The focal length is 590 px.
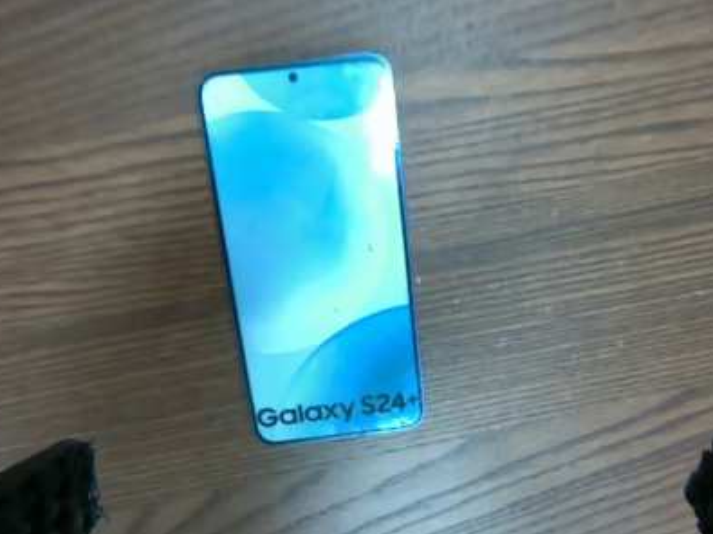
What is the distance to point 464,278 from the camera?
0.836 feet

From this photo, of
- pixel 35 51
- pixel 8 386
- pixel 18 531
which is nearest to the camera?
pixel 18 531

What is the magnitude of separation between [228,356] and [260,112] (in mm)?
105

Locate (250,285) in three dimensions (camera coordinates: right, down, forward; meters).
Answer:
(-0.044, 0.008, 0.245)

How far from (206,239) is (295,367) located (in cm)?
6.6

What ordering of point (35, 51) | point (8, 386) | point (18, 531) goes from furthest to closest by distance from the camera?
point (8, 386)
point (35, 51)
point (18, 531)

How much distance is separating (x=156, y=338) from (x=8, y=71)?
0.120 meters

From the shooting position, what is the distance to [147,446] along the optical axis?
0.268 meters

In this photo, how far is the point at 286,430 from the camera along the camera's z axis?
0.259m

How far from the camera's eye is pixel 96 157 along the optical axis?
24.0 cm

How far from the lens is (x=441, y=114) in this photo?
239mm

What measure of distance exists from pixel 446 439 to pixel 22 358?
0.191m

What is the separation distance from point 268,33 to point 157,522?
0.224 metres

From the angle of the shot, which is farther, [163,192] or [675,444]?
[675,444]

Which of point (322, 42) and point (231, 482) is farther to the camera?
point (231, 482)

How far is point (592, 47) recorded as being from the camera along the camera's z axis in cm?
23.5

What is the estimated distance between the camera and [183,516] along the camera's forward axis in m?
0.276

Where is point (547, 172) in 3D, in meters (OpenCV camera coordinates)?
(0.081, -0.040, 0.246)

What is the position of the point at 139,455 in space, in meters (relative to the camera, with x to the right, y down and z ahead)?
(-0.098, 0.085, 0.269)

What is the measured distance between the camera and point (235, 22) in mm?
230

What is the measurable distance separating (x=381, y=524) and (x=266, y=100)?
20.1 cm

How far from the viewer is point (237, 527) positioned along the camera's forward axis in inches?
10.97
